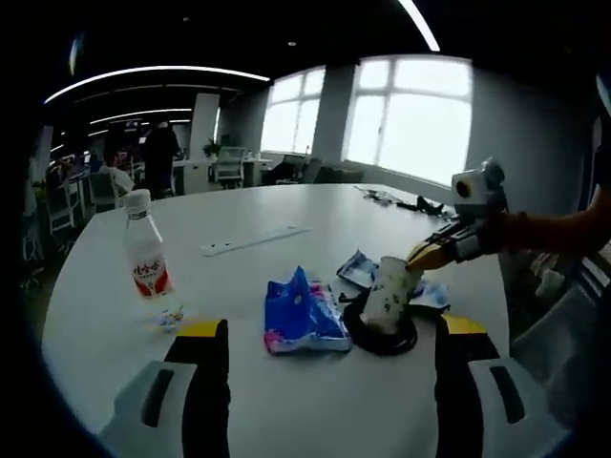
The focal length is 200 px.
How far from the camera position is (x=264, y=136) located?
13.027 ft

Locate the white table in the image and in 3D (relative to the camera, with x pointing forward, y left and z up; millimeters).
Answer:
(287,400), at (152, 38, -166)

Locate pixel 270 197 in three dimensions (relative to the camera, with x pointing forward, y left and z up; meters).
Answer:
(0.859, 0.243, 0.166)

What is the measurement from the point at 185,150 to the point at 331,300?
5.839m

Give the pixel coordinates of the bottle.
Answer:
[144, 259]

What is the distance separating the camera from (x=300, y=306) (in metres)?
0.263

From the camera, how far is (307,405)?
0.489 ft

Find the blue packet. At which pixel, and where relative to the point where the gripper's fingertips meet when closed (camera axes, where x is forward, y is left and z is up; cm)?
(301, 315), offset (12.5, 3.0, -5.3)

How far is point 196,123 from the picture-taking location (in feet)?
12.524

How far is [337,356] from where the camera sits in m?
0.215

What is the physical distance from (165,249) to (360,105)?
3.010m

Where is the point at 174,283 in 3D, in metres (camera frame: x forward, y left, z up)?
(0.268, 0.260, -0.082)

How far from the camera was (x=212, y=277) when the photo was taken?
31.1cm

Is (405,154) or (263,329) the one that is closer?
(263,329)

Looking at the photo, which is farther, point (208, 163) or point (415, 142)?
point (208, 163)

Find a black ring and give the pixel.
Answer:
[380, 336]

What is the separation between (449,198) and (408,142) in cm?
85.7

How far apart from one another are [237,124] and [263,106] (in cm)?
130.5

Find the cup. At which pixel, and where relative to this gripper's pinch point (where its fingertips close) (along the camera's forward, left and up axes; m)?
(389, 293), offset (0.117, -0.083, -0.023)

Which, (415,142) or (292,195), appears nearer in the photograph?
(292,195)

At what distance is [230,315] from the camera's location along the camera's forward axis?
0.806 ft

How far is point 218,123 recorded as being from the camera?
4.749 meters
